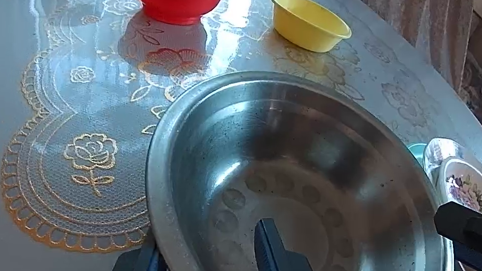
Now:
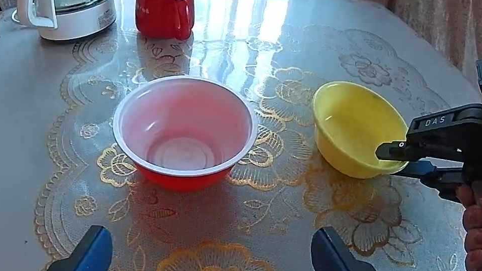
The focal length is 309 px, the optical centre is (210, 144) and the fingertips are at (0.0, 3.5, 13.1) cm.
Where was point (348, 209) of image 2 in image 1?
[300, 63]
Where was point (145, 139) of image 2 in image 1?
out of view
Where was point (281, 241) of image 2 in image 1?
[246, 62]
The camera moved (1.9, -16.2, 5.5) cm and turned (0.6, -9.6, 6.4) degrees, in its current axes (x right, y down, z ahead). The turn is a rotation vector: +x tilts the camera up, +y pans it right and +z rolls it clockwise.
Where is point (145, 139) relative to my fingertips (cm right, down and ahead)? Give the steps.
Same point in image 1: out of view, so can't triangulate
Depth by eye ≈ 27.4 cm
Right of the camera = (x − centre x) × depth ÷ focal length = (145 − 210) × 27.4 ÷ 309 = -5.8 cm
Down from the camera = (y − centre y) × depth ÷ focal length = (139 − 144) × 27.4 ÷ 309 = -0.4 cm
From the fingertips = (right, down, depth) − fingertips = (-5.8, -0.4, 27.4) − (0.0, 3.5, 13.1) = (-5.8, -3.9, 14.3) cm
Between the fingers? no
